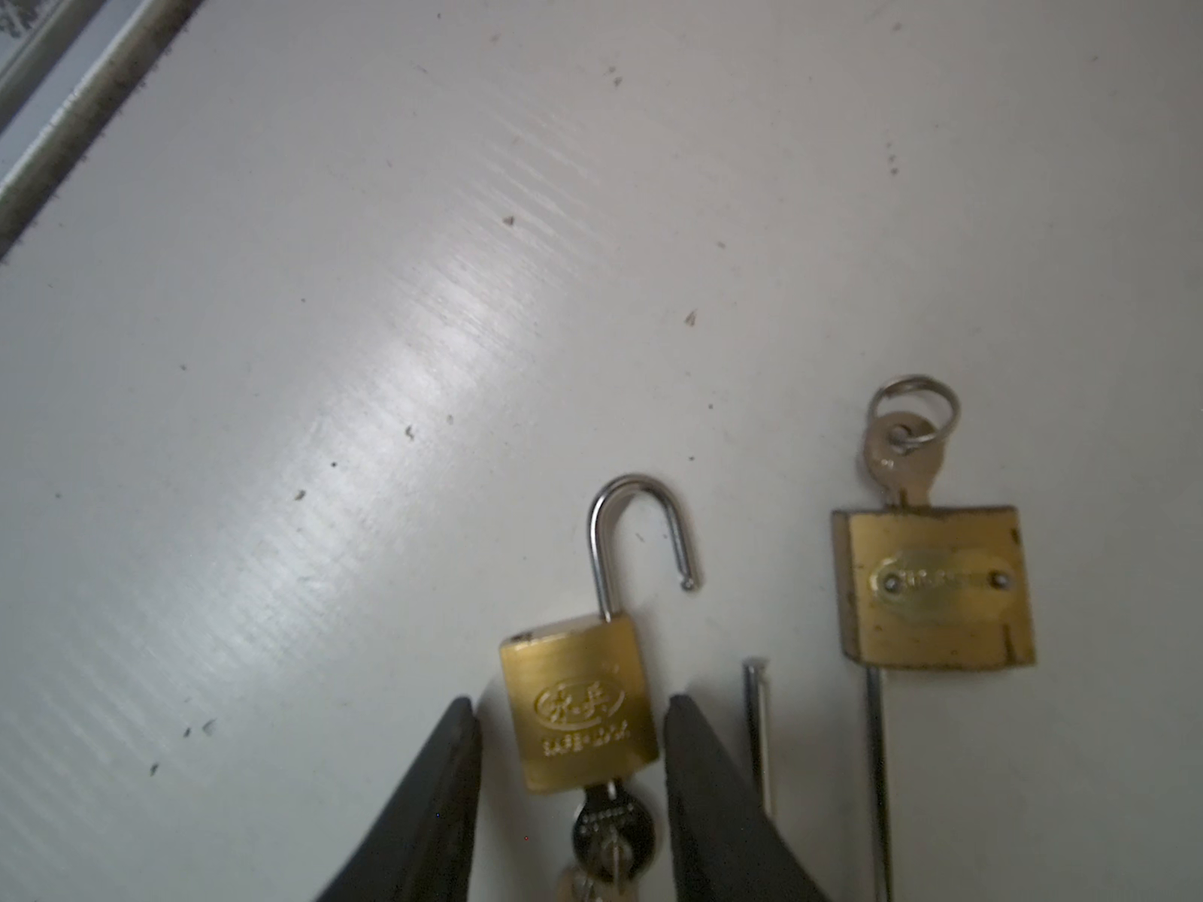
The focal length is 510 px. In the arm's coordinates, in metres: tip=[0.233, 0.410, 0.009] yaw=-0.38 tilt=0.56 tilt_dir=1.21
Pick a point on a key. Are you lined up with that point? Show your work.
Key: pixel (612, 831)
Where the gripper would land: (566, 726)
Gap right in the picture ≈ 0.008 m
Gap up in the picture ≈ -0.018 m
Picture right, in the arm's axes = (cos(yaw), sin(yaw)) = (cos(-0.38), sin(-0.38)) = (0.929, -0.371)
Picture up, in the arm's axes = (-sin(yaw), cos(yaw)) = (0.371, 0.929)
Move = gap right * picture right + gap up * picture up = 0.008 * (0.929, -0.371) + (-0.018) * (0.371, 0.929) = (0.001, -0.020) m
Goal = tip + move = (0.233, 0.410) + (0.001, -0.020) = (0.234, 0.390) m
Length of the move = sqrt(0.001^2 + (-0.020)^2) = 0.02002 m
Lined up (within 0.02 m)? 0.02002 >= 0.02, so no
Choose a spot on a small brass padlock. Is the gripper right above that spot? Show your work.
Small brass padlock: pixel (578, 703)
Where the gripper would land: (566, 726)
Gap right in the picture ≈ 0.003 m
Gap up in the picture ≈ 0.006 m
Picture right, in the arm's axes = (cos(yaw), sin(yaw)) = (cos(-0.38), sin(-0.38)) = (0.929, -0.371)
Picture up, in the arm's axes = (-sin(yaw), cos(yaw)) = (0.371, 0.929)
Move = gap right * picture right + gap up * picture up = 0.003 * (0.929, -0.371) + 0.006 * (0.371, 0.929) = (0.005, 0.004) m
Goal = tip + move = (0.233, 0.410) + (0.005, 0.004) = (0.238, 0.414) m
Length of the move = sqrt(0.005^2 + 0.004^2) = 0.006 m
Lined up (within 0.02 m)? 0.006 < 0.02, so yes
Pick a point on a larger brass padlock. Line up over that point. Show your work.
Larger brass padlock: pixel (934, 588)
Where the gripper would land: (566, 726)
Gap right in the picture ≈ 0.065 m
Gap up in the picture ≈ 0.025 m
Picture right, in the arm's axes = (cos(yaw), sin(yaw)) = (cos(-0.38), sin(-0.38)) = (0.929, -0.371)
Picture up, in the arm's axes = (-sin(yaw), cos(yaw)) = (0.371, 0.929)
Move = gap right * picture right + gap up * picture up = 0.065 * (0.929, -0.371) + 0.025 * (0.371, 0.929) = (0.070, -0.001) m
Goal = tip + move = (0.233, 0.410) + (0.070, -0.001) = (0.303, 0.409) m
Length of the move = sqrt(0.070^2 + (-0.001)^2) = 0.070 m
Already lined up (within 0.02 m)? 0.070 >= 0.02, so no
